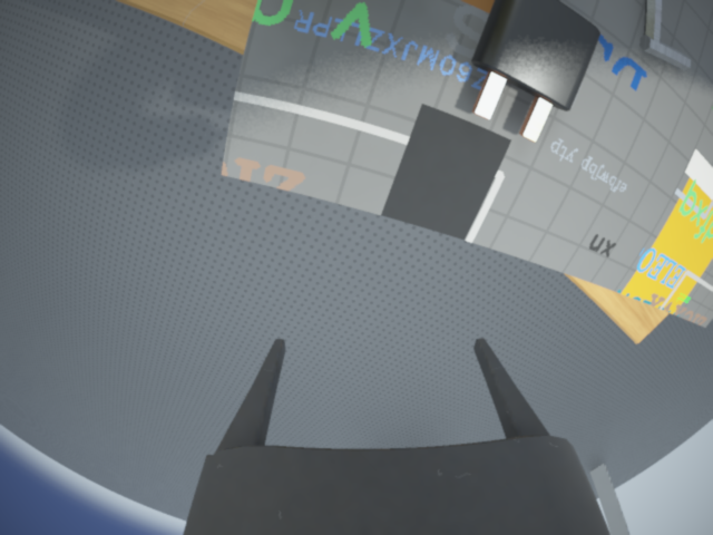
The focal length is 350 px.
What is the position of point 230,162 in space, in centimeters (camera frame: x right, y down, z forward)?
(-5.3, -4.4, 13.3)

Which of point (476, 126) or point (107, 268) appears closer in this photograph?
point (476, 126)

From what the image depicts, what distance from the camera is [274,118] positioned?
0.407 feet

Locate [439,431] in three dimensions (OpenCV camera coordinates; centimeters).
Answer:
(37.9, 75.1, 143.1)

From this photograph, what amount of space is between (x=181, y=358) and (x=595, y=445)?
2.504 meters

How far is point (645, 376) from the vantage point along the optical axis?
131.5cm

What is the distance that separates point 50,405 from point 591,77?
274.8cm

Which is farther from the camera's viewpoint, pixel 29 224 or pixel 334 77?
pixel 29 224

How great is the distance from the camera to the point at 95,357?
3.895ft

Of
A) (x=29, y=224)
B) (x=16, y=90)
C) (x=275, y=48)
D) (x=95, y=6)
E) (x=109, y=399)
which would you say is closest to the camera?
(x=275, y=48)

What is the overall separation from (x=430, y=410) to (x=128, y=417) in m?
1.554

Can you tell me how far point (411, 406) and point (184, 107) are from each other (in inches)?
50.25

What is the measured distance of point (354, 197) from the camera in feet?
0.470

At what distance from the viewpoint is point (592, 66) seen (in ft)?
0.347

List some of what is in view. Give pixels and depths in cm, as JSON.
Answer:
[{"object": "charger", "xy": [534, 57], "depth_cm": 9.3}]

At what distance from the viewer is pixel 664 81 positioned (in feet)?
0.338

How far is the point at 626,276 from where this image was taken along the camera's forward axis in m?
0.167

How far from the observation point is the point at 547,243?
155 mm
